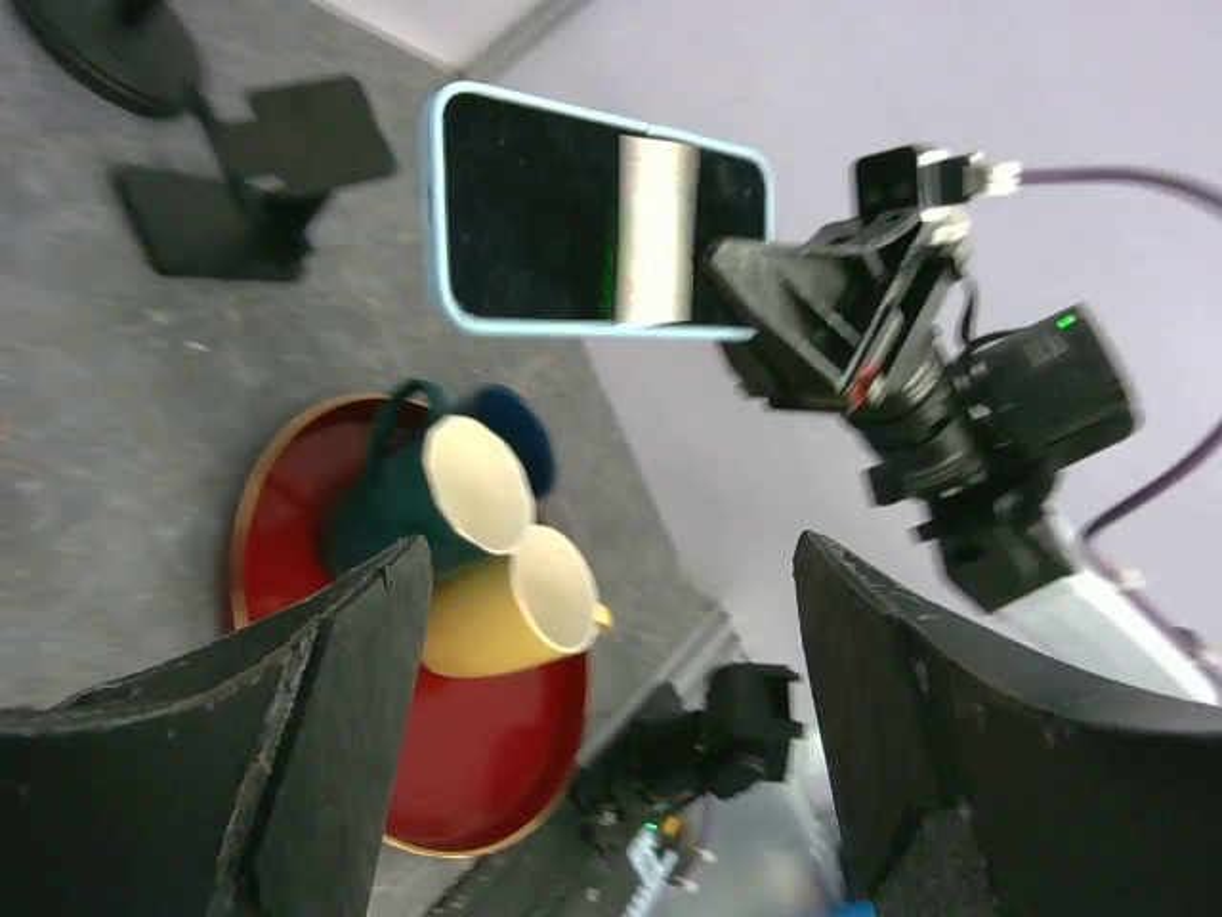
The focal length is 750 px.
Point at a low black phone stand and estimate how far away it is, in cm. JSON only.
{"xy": [312, 142], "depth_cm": 42.6}
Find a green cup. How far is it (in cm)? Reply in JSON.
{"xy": [451, 486], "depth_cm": 39.7}
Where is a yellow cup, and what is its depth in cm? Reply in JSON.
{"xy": [516, 612], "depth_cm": 42.2}
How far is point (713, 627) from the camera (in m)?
0.871
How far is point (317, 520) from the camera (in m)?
0.450
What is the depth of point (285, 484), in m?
0.443
